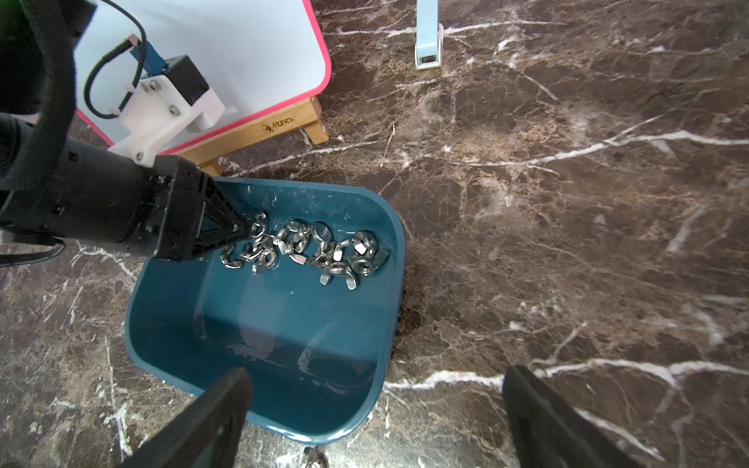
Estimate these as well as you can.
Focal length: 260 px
Starting from the centre of the picture, which direction leads toward the wooden stand at column 260, row 130, left or right? Left.
Would the left arm have the shorter reach to the whiteboard at column 222, row 53, if arms stood at the photo's left and right edges? Yes.
Where, left or right, would the wooden stand at column 260, row 130 be in a top-bottom flipped copy of the picture? Left.
